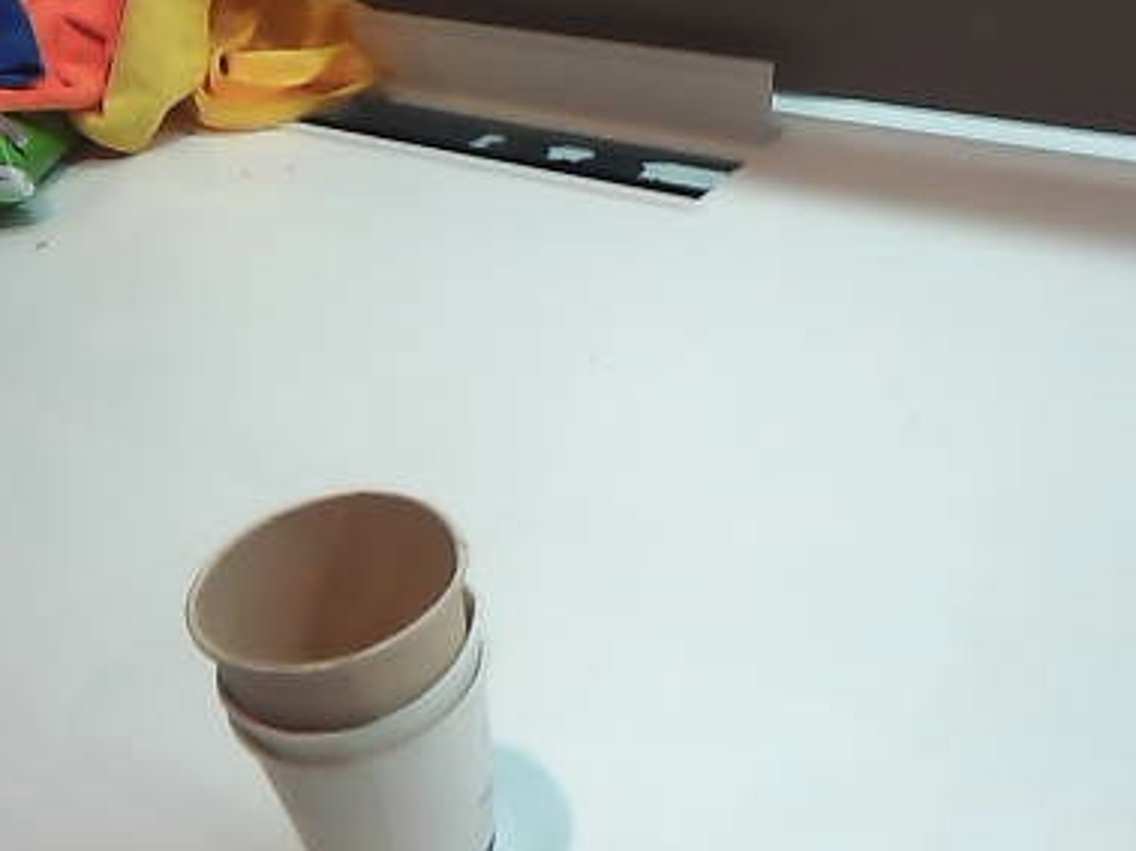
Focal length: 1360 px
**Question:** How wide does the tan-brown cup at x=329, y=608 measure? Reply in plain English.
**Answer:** The tan-brown cup at x=329, y=608 has a width of 7.3 centimetres.

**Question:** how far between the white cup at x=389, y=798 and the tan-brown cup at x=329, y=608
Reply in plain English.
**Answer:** The vector from the white cup at x=389, y=798 to the tan-brown cup at x=329, y=608 has a length of 6.6 centimetres.

